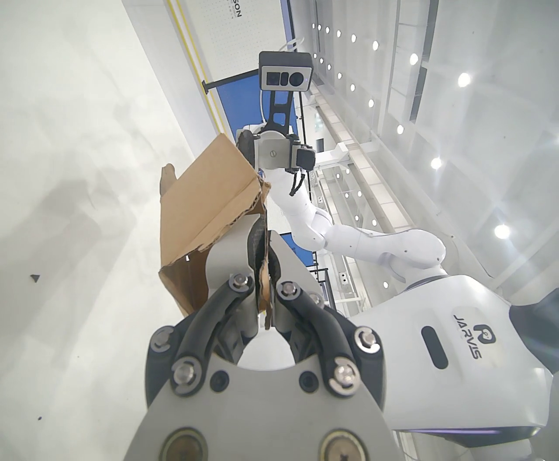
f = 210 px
distance camera to the spot at (x=408, y=193) (centimetres): 500
point-to-point distance the spot at (x=249, y=109)–the spot at (x=376, y=361) (centimetres): 326
d(the spot at (x=493, y=184), the spot at (x=106, y=30)) (centimetres): 505
viewer distance to the spot at (x=249, y=109) (centimetres): 280
the spot at (x=54, y=90) camera distance (centimetres): 21
